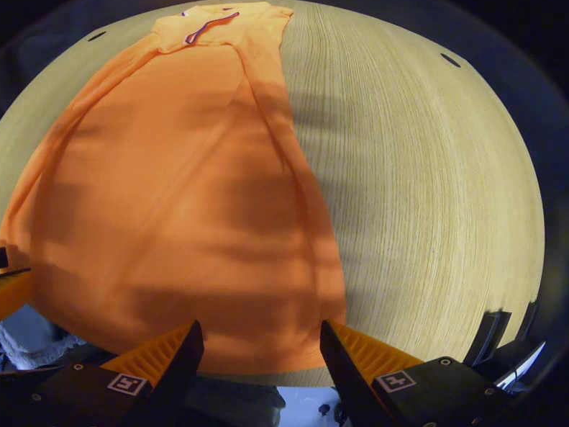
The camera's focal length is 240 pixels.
Q: Estimate the real-world distance between the spot at pixel <174, 258> and the spot at pixel <103, 232>. Reply in plain English.
A: 8.3 cm or so.
Q: At what distance from the camera does the spot at pixel <187, 371> appear? Reply in plain English.
A: The camera is 9.3 cm from the spot at pixel <187, 371>.
Q: Which is closer: the spot at pixel <290, 83>, the spot at pixel <103, 232>? Reply in plain English.
A: Closer: the spot at pixel <103, 232>
Q: What distance is there between the spot at pixel <290, 372> and the spot at pixel <187, 371>? Reply in plain English.
A: The distance is about 8.6 cm.
Q: How much distance separates the camera from the spot at pixel <174, 258>? Reply in plain English.
A: 15.3 cm.
Q: Find the real distance, not the image one, between the spot at pixel <262, 379> and the spot at pixel <388, 323>. Reply in plain English.
A: Around 11.0 cm.
Q: How far from the camera would you say the spot at pixel <290, 372> is? Reply in plain English.
A: The camera is 13.9 cm from the spot at pixel <290, 372>.
